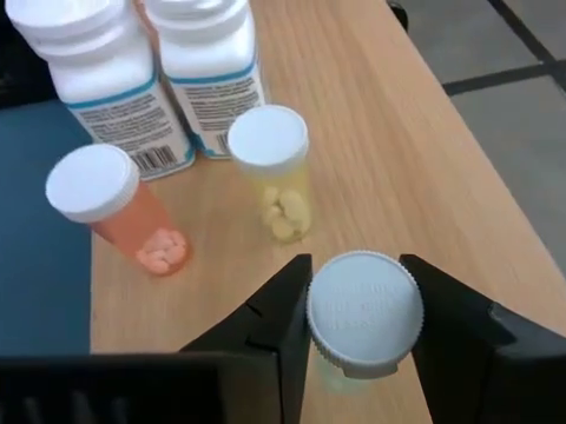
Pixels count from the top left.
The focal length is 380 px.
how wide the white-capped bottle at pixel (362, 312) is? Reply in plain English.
The width of the white-capped bottle at pixel (362, 312) is 2.6 cm.

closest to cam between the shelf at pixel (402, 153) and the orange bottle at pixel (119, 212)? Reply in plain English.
Looking at the shelf at pixel (402, 153) and the orange bottle at pixel (119, 212), what sits nearer the lens is the orange bottle.

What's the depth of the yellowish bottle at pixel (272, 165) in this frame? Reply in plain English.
Along the camera's viewing axis, the yellowish bottle at pixel (272, 165) is 12.3 cm out.

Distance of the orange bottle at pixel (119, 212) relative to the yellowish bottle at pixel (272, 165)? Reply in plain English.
The straight-line distance between the yellowish bottle at pixel (272, 165) and the orange bottle at pixel (119, 212) is 5.1 cm.

